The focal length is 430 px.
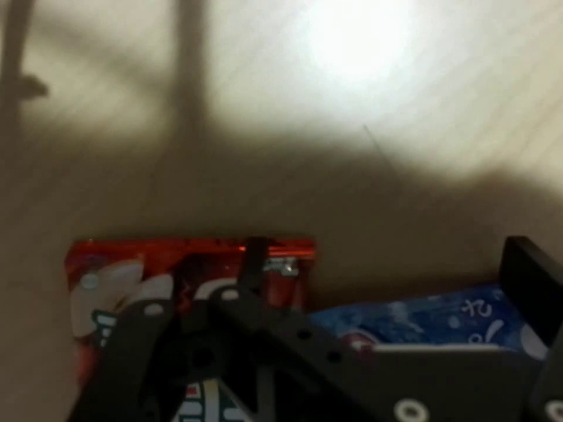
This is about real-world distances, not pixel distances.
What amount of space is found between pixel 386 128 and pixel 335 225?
4.3 cm

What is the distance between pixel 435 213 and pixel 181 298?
0.106m

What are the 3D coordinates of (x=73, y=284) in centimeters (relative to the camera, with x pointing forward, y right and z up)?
(17.7, -8.3, -2.9)

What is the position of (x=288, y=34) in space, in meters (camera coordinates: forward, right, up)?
(0.166, 0.003, 0.068)

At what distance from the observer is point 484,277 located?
0.552 feet

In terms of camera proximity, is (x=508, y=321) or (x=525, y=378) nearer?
(x=525, y=378)

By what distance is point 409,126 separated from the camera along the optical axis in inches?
6.45

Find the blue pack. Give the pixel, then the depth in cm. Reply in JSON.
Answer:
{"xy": [416, 322], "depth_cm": 16.6}

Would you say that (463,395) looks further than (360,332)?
No

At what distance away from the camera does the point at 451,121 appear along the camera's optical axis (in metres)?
0.162

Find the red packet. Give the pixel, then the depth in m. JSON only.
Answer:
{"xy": [123, 286], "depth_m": 0.174}

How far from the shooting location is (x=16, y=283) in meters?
0.195

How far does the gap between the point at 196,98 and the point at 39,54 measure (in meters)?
0.066

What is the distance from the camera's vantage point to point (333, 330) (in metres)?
0.168

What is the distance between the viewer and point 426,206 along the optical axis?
0.167 meters

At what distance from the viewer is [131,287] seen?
0.569 feet

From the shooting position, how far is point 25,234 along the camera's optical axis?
0.626 feet

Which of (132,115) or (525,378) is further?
(132,115)

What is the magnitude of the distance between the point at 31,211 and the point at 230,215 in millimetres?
85
